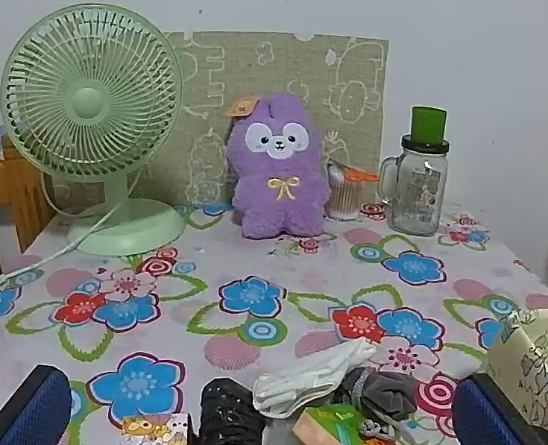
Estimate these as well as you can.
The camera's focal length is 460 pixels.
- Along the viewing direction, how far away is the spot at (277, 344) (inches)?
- 16.7 in.
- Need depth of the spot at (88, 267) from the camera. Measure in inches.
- 21.5 in.
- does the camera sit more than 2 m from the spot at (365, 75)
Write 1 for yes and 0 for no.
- 0
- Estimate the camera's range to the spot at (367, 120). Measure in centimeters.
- 73.9 cm.
